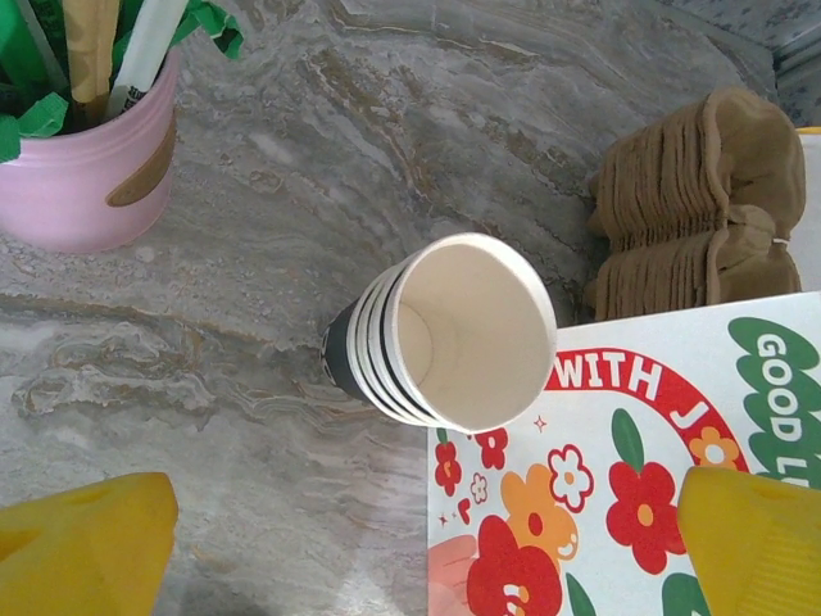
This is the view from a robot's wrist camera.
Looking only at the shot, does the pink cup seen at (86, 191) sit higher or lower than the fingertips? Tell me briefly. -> The pink cup seen at (86, 191) is higher in the shot.
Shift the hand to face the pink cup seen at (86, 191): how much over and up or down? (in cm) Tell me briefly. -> About 15 centimeters left and 2 centimeters up.
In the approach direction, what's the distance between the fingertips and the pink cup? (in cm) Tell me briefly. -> 15 centimeters.
